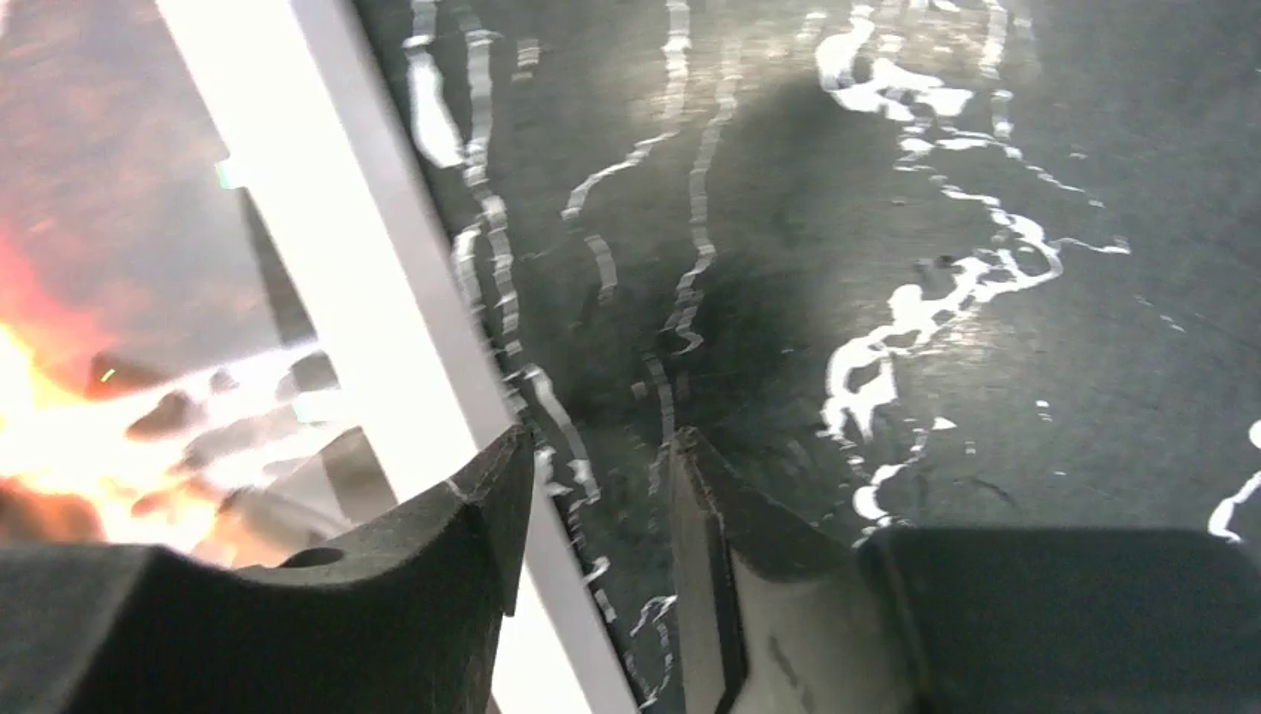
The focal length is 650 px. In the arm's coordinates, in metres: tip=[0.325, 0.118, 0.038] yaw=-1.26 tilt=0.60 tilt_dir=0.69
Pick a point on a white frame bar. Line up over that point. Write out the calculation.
White frame bar: pixel (277, 60)
Spot straight below the gripper: (626, 396)
Error right in the image ≈ -0.075 m
Error up in the image ≈ 0.083 m
Image right, in the arm's axes = (cos(yaw), sin(yaw)) = (cos(-1.26), sin(-1.26)) = (0.306, -0.952)
Image up, in the arm's axes = (-sin(yaw), cos(yaw)) = (0.952, 0.306)
Move = error right * image right + error up * image up = -0.075 * (0.306, -0.952) + 0.083 * (0.952, 0.306) = (0.056, 0.097) m
New position = tip + move = (0.325, 0.118) + (0.056, 0.097) = (0.381, 0.215) m
Distance to move = sqrt(0.056^2 + 0.097^2) = 0.112 m
Already lined up (within 0.02 m)? 0.112 >= 0.02, so no
